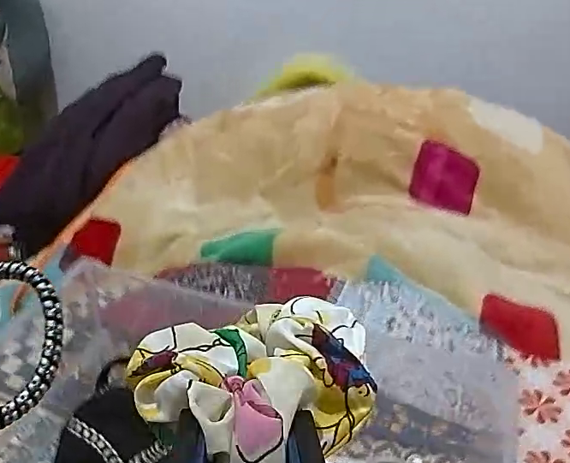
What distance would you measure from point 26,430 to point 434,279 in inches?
16.02

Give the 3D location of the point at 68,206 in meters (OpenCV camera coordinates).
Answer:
(-0.343, -0.046, 0.796)

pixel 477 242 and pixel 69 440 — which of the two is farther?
pixel 477 242

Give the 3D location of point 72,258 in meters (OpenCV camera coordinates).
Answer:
(-0.280, 0.031, 0.661)

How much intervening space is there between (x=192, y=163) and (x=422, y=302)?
43.3 cm

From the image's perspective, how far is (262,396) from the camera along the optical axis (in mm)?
122

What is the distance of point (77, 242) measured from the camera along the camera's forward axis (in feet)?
2.214

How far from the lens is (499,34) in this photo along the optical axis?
4.257 feet

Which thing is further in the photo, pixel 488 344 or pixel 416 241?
pixel 416 241

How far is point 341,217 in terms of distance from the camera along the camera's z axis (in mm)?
624

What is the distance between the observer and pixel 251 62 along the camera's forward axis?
1544 mm

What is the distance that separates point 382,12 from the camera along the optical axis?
1.366 meters

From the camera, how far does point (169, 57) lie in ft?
5.254

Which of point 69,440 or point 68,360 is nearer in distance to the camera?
point 69,440

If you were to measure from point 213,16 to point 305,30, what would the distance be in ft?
0.920

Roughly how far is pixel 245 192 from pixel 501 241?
1.107 ft

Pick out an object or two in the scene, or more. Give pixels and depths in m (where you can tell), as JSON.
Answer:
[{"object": "bin", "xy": [434, 418]}, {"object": "yellow floral scrunchie", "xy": [255, 361], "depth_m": 0.137}]

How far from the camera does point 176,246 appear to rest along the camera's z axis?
644 mm
